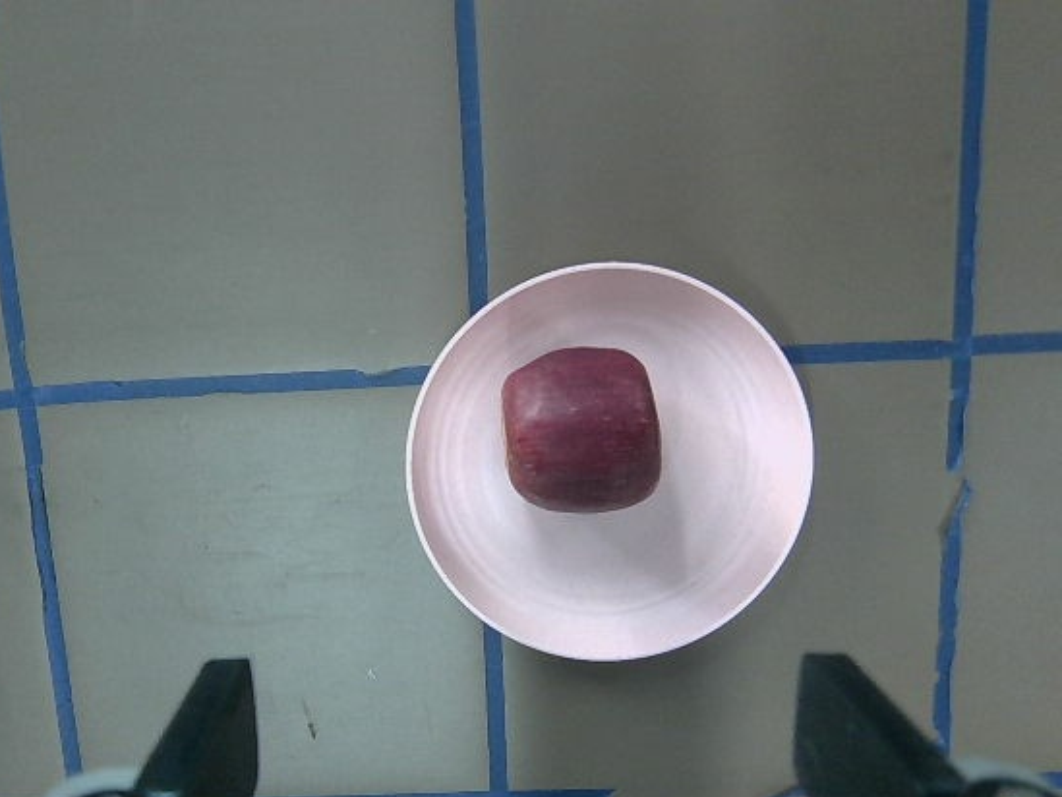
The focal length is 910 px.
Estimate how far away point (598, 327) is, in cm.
44.5
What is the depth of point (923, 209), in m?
0.44
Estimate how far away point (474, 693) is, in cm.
49.4
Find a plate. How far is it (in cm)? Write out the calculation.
Pixel: (716, 561)
Endpoints: (407, 462), (813, 462)
Size in pixels = 813 - 407 = 406 px
Real size: about 19.7 cm
Distance from the camera = focal length * real size / size in pixels = 910 * 19.7 / 406 = 44.2 cm
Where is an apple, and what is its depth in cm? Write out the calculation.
Pixel: (581, 428)
Endpoints: (574, 349), (589, 513)
Size in pixels = sqrt((589 - 574)^2 + (513 - 349)^2) = 165 px
Real size: about 7.3 cm
Distance from the camera = focal length * real size / size in pixels = 910 * 7.3 / 165 = 40.3 cm
